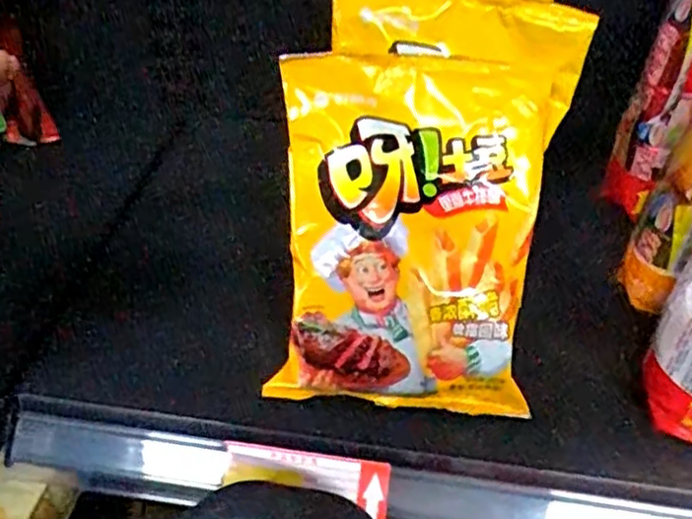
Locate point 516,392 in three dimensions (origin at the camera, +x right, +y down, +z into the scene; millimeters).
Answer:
(99, 77, 400)

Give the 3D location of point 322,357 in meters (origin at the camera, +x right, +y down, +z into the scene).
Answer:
(-0.013, 0.056, 0.393)

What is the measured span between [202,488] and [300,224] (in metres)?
0.164

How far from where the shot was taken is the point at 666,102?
48.8 cm

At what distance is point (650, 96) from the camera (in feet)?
1.620

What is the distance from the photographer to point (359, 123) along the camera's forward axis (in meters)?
0.391

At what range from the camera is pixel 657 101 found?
19.37 inches

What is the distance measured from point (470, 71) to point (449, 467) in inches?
9.01

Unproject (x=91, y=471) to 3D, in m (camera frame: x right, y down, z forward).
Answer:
(-0.146, 0.121, 0.394)

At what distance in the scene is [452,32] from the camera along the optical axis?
41.6cm

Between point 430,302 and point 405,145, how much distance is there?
91mm

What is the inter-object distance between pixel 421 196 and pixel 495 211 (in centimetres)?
4.3

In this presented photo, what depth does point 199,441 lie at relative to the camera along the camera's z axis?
1.311 feet

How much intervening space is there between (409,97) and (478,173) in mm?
59

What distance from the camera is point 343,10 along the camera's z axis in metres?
0.417

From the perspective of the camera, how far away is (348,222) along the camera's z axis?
387 millimetres

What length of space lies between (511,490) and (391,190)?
181 millimetres

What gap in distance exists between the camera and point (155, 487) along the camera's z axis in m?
0.397
